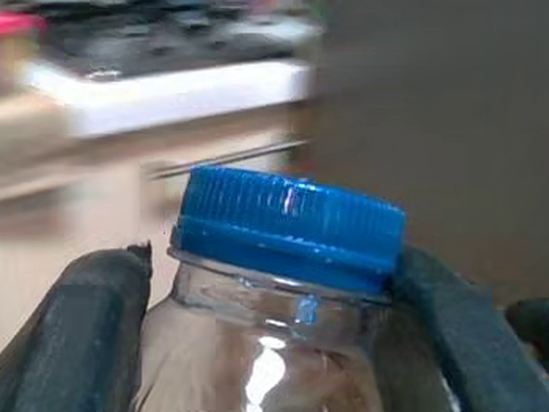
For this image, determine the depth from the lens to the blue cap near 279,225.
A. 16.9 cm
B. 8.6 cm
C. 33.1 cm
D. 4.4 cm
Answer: B
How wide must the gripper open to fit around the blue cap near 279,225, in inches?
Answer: 0.5 in.
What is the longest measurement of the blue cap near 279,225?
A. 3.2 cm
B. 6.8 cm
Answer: A
